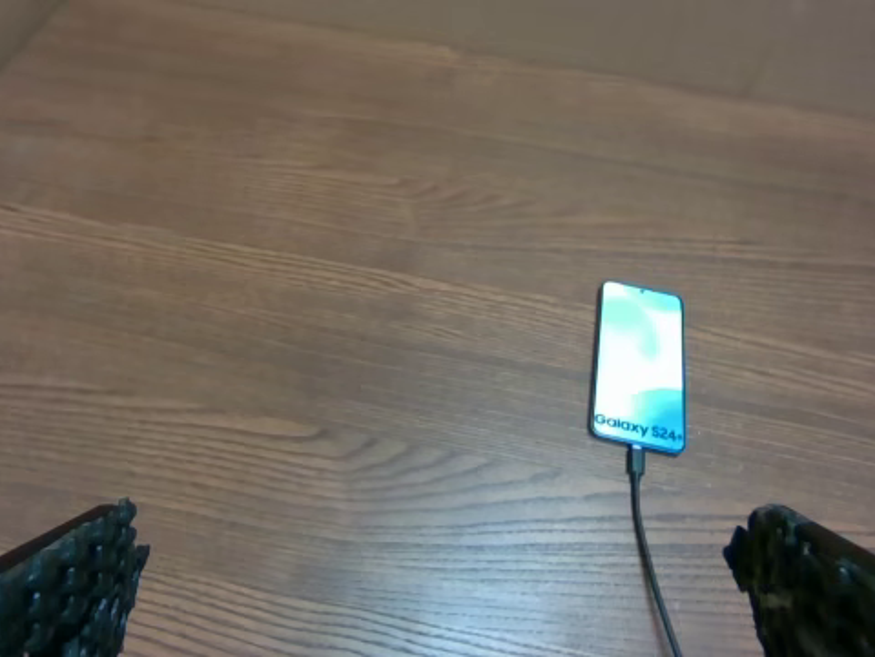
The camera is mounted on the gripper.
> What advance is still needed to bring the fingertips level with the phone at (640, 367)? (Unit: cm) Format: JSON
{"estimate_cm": 36.3}
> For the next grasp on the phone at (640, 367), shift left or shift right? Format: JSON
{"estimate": "right"}
